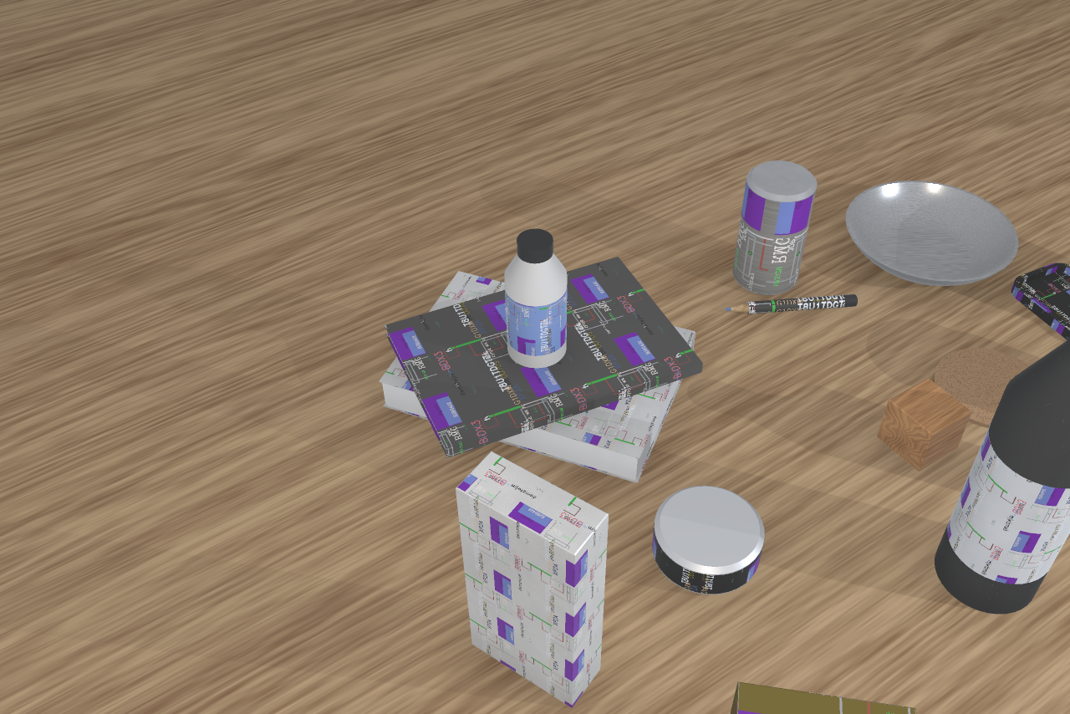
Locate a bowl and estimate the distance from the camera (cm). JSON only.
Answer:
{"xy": [931, 232], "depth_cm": 112.3}

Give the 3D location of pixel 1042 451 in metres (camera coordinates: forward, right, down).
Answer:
(0.674, 0.326, 0.060)

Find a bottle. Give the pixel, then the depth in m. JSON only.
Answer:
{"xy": [536, 302], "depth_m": 0.873}

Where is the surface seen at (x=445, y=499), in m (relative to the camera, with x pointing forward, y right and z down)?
(0.879, -0.075, 0.119)

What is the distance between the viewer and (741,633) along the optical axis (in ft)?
2.57

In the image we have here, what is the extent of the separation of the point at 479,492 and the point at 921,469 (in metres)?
0.44

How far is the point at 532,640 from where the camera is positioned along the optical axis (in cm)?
71.6

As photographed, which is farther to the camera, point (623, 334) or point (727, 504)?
point (623, 334)

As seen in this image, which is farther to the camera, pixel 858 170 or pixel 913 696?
pixel 858 170

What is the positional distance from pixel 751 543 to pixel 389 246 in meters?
0.53

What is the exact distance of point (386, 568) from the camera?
83.1cm

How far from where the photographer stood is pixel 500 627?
0.73 m

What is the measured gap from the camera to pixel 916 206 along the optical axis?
1138 mm

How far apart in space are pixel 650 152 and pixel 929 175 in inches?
12.63

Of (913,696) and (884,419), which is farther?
(884,419)

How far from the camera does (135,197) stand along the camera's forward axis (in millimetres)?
1199

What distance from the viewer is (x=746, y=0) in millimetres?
1532

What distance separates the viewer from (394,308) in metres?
1.05

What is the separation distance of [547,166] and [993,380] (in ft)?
1.79
